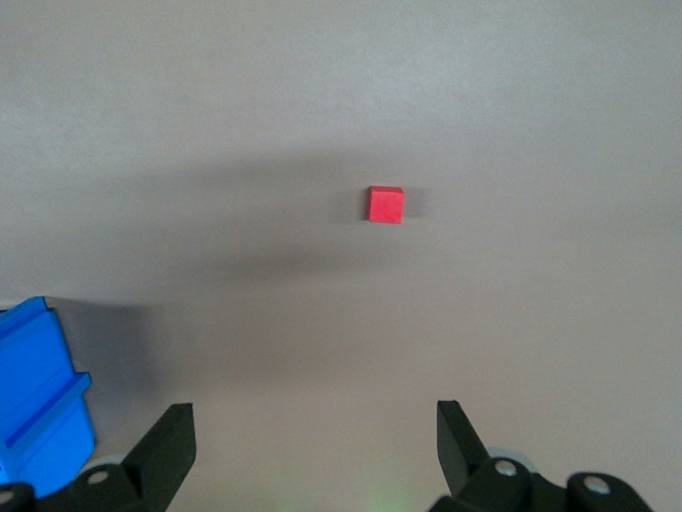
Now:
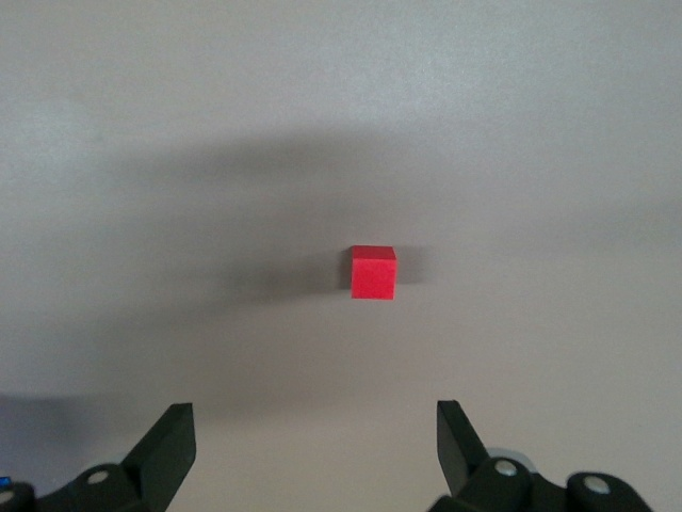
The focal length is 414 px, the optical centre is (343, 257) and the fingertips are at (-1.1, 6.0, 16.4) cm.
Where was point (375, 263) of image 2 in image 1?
[386, 194]
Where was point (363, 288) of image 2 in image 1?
[378, 213]
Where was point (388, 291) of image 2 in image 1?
[397, 216]
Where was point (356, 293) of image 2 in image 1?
[372, 218]
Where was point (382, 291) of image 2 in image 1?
[392, 216]
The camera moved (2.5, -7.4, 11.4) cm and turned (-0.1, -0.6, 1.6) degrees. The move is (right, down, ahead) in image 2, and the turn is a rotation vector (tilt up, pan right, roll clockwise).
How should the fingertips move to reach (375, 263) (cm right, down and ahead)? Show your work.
Same point in image 1: (386, 194)
Lens distortion: small
With the camera's turn undone = (386, 194) rotated by (0.1, 0.6, -1.6) degrees = (389, 192)
Shift in y = 192 - 263 = -71 px
Pixels from centre = 192 - 257 = -65 px
Depth = (focal length * move down - pixels from centre * move ahead) / shift = (414 * (-7.4) - (-65) * 11.4) / (-71) = (-3063.6 - (-741)) / (-71) = -2322.6 / (-71) = 32.7 cm
Right of the camera = (x - centre x) * depth / focal length = (375 - 343) * 32.7 / 414 = 2.5 cm
Down from the camera = (y - centre y) * depth / focal length = (263 - 257) * 32.7 / 414 = 0.5 cm
From the fingertips = (right, down, depth) - fingertips = (2.5, 0.5, 32.7) - (-1.1, 6.0, 16.4) = (3.6, -5.5, 16.3) cm
Between the fingers? no
